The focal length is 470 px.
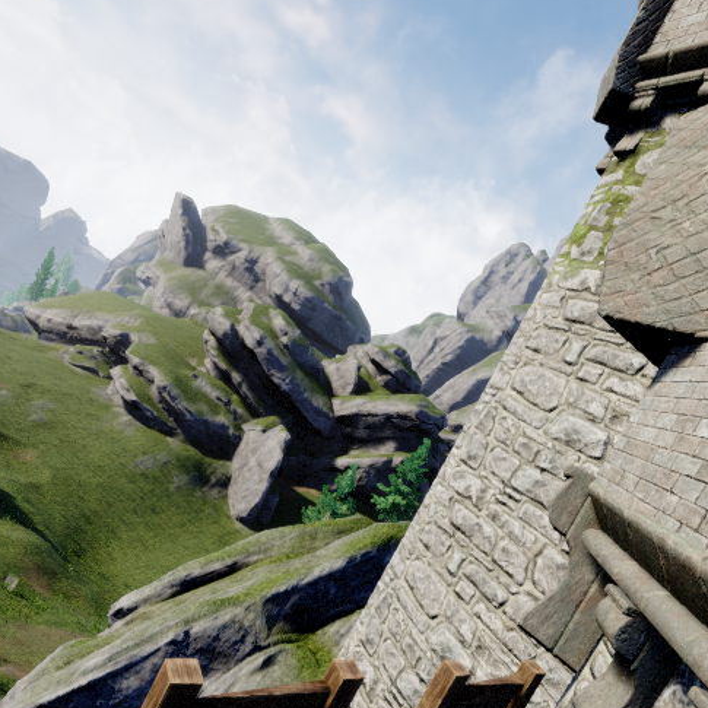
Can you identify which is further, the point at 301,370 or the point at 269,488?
the point at 301,370

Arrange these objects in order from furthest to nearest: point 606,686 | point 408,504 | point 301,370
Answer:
point 301,370, point 408,504, point 606,686

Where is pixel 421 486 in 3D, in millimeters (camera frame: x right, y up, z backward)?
(7220, -14655, -50201)

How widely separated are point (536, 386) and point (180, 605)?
31.0 feet

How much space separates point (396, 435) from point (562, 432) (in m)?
42.1

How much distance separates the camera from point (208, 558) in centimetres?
1149

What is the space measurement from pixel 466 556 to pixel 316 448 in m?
46.3

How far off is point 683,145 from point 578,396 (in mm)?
3538

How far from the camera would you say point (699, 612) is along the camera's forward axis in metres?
2.23

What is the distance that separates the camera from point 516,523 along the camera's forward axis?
6.58 m

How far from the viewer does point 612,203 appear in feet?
24.5

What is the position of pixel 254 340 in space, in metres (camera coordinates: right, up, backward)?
(-10.51, 1.17, -48.89)

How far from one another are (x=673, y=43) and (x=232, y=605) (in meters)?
12.5

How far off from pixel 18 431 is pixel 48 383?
9.05 m

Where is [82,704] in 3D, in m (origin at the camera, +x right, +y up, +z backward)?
(-5.29, -6.83, -8.41)

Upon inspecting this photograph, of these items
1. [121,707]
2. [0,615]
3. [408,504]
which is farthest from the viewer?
[408,504]

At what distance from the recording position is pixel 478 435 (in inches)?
301

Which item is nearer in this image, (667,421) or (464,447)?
(667,421)

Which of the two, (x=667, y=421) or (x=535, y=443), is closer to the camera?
(x=667, y=421)

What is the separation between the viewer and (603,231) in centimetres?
740

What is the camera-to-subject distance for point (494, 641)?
20.2ft

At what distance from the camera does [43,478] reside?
105 ft

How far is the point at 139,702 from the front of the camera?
8639 millimetres
